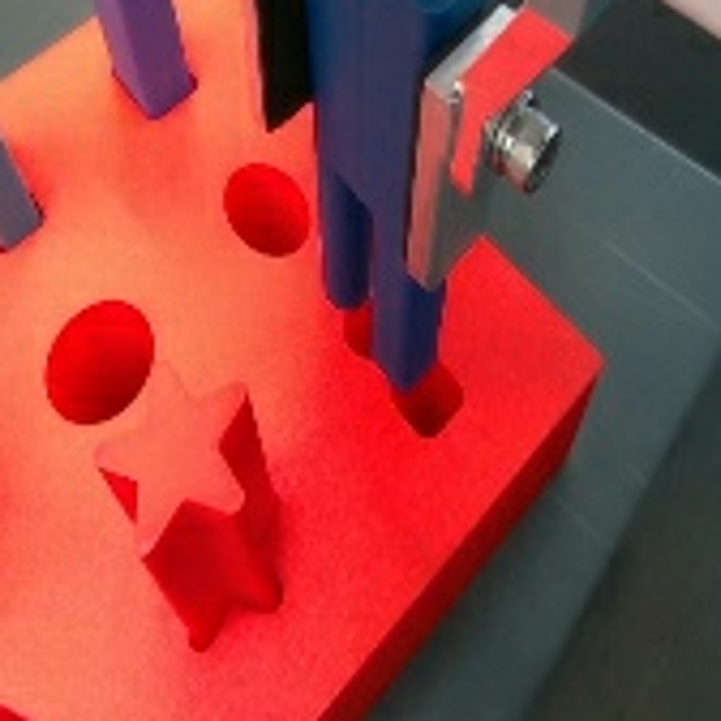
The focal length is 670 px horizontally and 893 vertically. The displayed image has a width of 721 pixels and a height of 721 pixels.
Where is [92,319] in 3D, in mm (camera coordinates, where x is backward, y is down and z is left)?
(-226, -11, 92)

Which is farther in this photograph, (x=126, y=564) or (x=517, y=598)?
(x=517, y=598)

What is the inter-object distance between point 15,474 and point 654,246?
0.828 ft

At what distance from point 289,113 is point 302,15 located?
0.74 inches

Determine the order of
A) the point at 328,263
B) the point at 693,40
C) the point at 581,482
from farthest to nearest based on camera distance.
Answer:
the point at 693,40 → the point at 581,482 → the point at 328,263

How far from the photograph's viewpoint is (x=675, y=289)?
0.278 meters

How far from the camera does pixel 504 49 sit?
10.4 cm

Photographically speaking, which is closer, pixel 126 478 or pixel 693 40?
pixel 126 478

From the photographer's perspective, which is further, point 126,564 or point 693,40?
point 693,40

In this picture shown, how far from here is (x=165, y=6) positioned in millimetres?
232

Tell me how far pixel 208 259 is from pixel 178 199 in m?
0.025

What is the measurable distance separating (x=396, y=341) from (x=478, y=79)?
0.261ft

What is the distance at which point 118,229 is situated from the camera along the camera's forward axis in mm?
235

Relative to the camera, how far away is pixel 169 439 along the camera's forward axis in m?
0.145

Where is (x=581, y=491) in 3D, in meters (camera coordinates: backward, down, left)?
(-0.246, 0.035, -0.079)

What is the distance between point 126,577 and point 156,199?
10.4 centimetres

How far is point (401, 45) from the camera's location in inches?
4.61

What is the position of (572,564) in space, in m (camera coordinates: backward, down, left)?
(-0.236, 0.052, -0.072)

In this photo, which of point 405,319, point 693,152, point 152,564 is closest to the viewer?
point 152,564

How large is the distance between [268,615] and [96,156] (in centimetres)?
15.0

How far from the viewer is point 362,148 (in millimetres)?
146

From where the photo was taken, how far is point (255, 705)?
0.173 meters

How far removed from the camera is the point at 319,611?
0.182m
